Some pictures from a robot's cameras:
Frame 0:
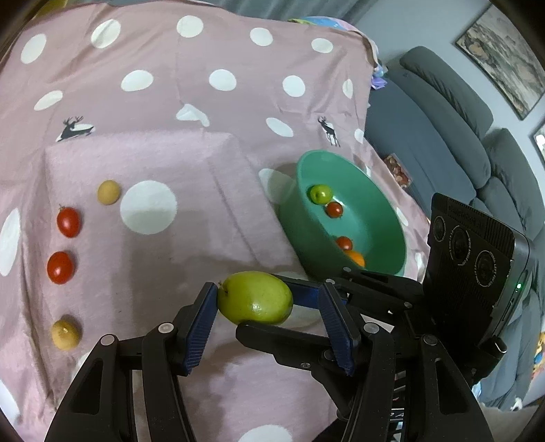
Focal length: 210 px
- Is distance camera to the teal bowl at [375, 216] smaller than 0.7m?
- Yes.
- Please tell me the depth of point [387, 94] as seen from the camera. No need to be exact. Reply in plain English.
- It's 0.69m away.
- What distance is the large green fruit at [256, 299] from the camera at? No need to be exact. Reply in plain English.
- Approximately 0.10m.
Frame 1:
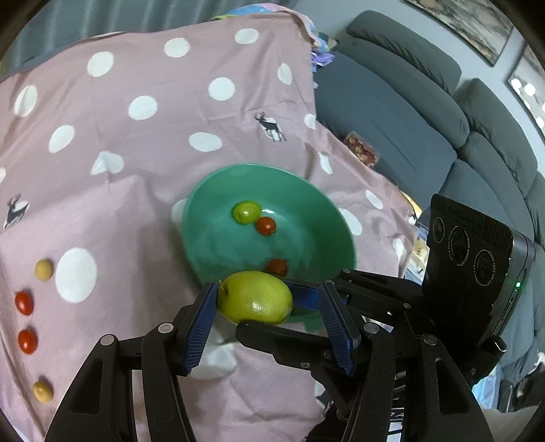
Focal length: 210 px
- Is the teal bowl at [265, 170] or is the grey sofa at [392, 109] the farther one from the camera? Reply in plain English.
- That's the grey sofa.
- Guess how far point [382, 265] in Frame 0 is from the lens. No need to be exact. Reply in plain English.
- 0.29m, roughly.
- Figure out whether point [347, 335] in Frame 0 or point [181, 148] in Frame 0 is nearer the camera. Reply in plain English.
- That would be point [347, 335] in Frame 0.
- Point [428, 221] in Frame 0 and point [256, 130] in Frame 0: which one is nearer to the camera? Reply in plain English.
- I'd say point [256, 130] in Frame 0.
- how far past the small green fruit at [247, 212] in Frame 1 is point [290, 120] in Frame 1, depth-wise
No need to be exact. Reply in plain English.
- Roughly 0.27m.
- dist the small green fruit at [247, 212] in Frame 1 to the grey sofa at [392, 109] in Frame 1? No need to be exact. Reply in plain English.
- It comes to 0.69m.
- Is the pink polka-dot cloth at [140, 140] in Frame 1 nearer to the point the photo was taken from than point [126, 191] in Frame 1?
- No.
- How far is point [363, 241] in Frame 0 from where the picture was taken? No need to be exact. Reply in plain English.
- Looks like 0.35m.
